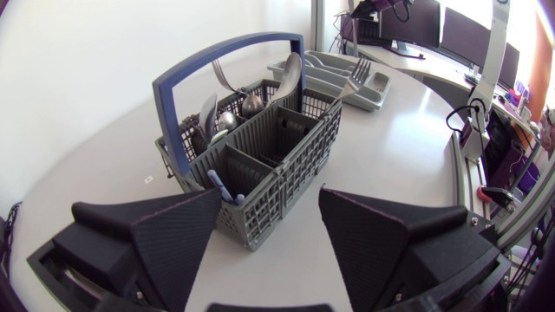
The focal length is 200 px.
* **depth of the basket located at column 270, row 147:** 288 millimeters
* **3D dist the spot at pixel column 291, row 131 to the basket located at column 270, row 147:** 41 millimeters
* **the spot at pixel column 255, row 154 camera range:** 265 millimeters
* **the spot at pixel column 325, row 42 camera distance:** 1425 millimeters
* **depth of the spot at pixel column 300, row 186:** 243 millimeters
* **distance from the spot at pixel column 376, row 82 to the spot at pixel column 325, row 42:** 1027 millimeters
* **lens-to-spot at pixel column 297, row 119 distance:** 265 millimeters
